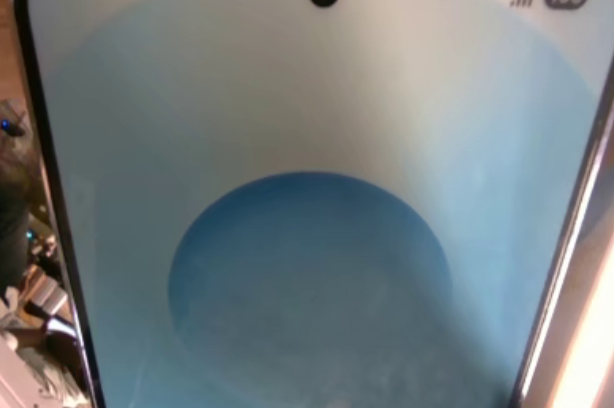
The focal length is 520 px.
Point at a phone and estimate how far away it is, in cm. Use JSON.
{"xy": [323, 132], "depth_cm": 6.6}
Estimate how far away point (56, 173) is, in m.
0.068
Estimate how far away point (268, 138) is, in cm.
6.6
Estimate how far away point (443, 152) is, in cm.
6.6
